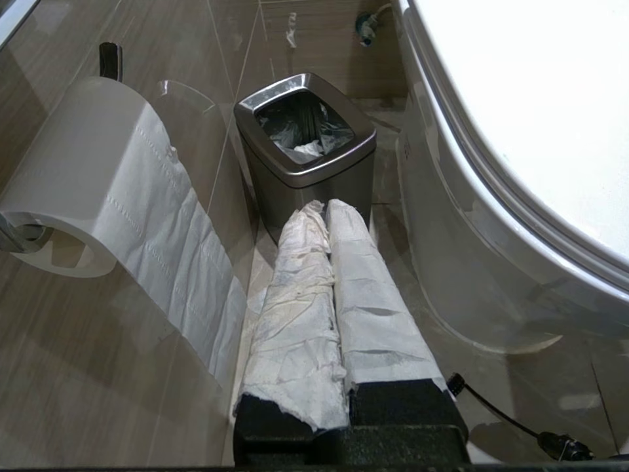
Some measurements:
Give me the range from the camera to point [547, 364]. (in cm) ~75.8 centimetres
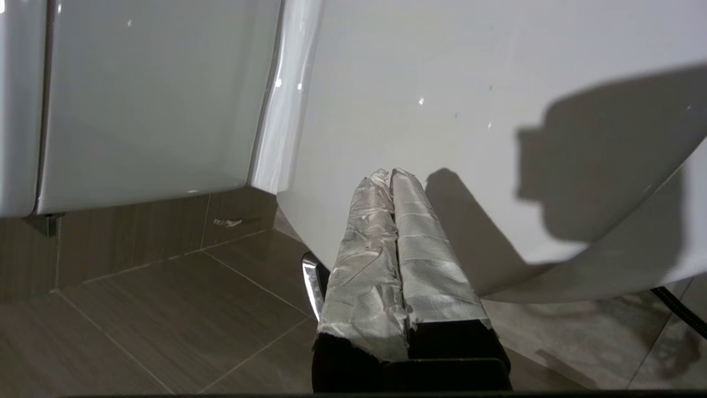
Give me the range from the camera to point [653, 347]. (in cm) ~70.2 centimetres
